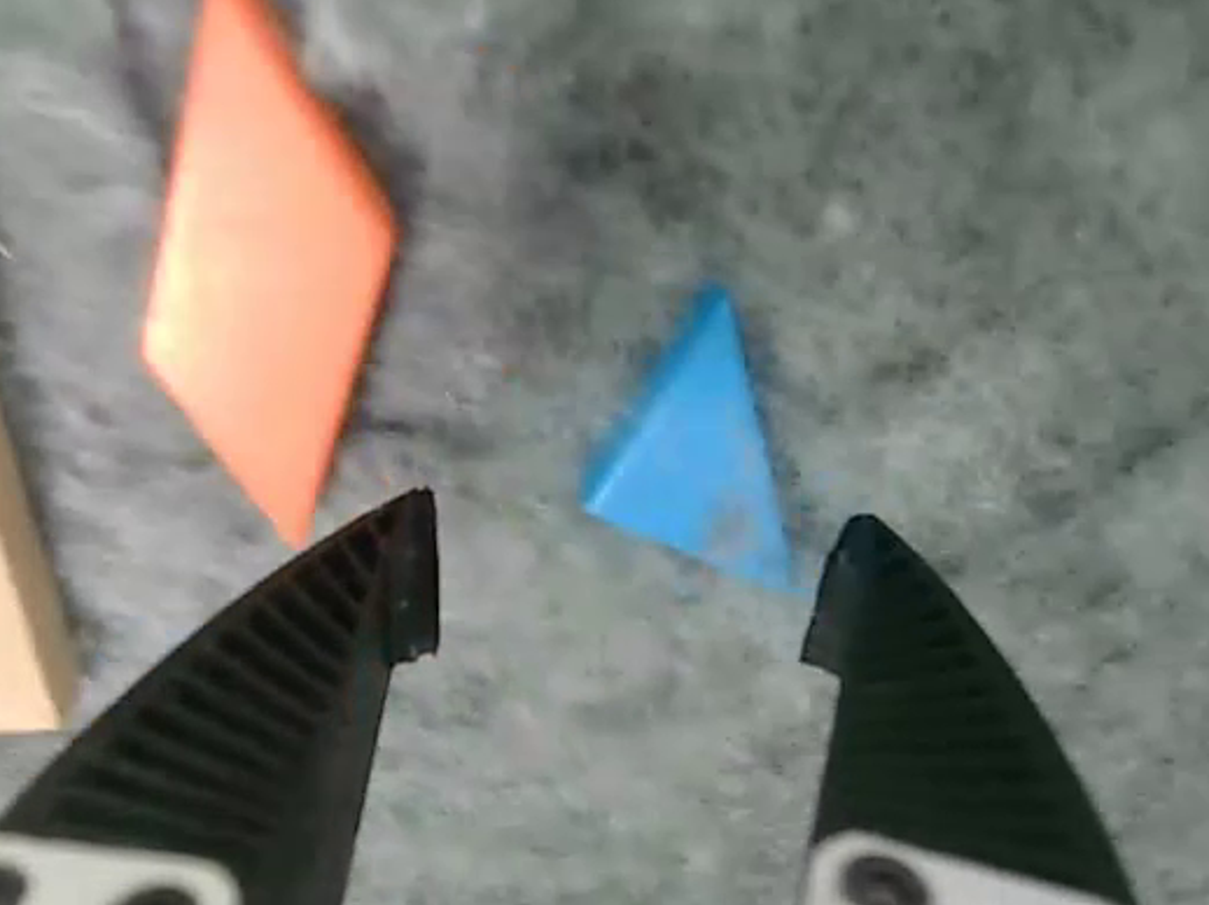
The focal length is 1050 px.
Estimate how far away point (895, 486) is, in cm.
14.6
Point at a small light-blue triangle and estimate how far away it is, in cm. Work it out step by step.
Position in the image: (694, 446)
Opposite edges: (587, 474), (762, 435)
Size in pixels = √((762 − 587)² + (474 − 435)²) = 179 px
Real size ≈ 2.4 cm
Distance = focal length × real size ÷ size in pixels = 1050 × 2.4 ÷ 179 = 14.1 cm
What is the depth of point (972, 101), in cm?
12.0
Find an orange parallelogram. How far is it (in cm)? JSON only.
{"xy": [264, 260], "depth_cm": 12.0}
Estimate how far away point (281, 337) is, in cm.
12.5
